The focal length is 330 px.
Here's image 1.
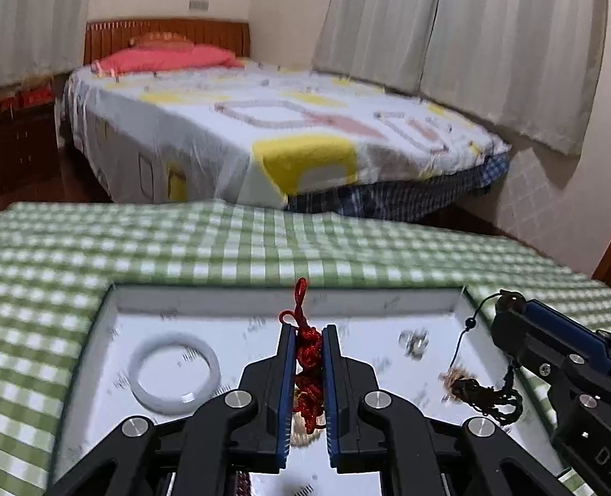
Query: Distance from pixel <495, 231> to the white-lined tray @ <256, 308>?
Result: About 1651 mm.
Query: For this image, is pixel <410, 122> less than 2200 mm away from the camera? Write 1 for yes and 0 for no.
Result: 1
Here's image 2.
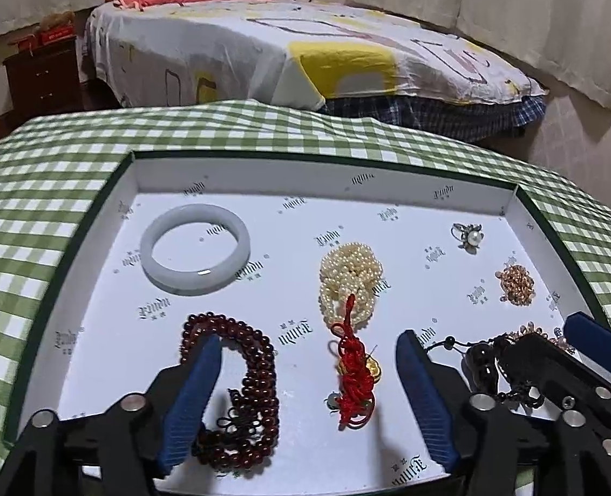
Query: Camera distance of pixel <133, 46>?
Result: 819 mm or so.
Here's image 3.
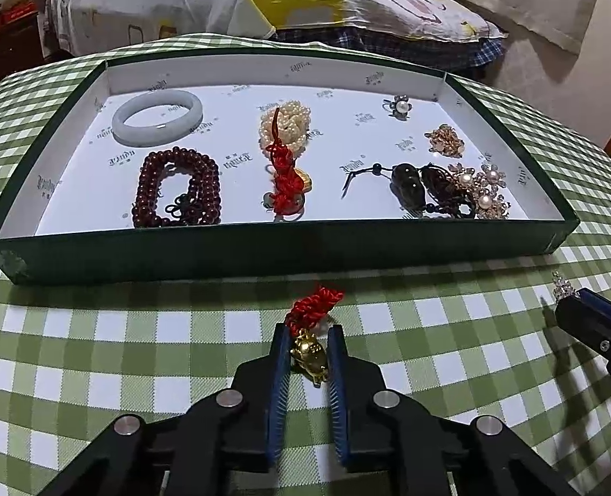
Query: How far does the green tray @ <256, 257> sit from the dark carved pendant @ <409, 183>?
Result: It comes to 103 mm.
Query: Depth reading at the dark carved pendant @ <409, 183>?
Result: The dark carved pendant @ <409, 183> sits about 185 mm away.
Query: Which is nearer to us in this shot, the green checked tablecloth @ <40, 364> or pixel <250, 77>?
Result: The green checked tablecloth @ <40, 364>, by the look of it.
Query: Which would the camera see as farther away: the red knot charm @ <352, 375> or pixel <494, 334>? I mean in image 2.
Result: That's pixel <494, 334>.
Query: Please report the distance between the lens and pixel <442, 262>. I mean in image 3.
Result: Roughly 166 mm.
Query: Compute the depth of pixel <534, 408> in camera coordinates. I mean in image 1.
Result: 191 mm from the camera.
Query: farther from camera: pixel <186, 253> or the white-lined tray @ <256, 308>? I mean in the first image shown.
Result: It's pixel <186, 253>.
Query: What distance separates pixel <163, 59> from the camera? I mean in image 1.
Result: Close to 1595 mm.
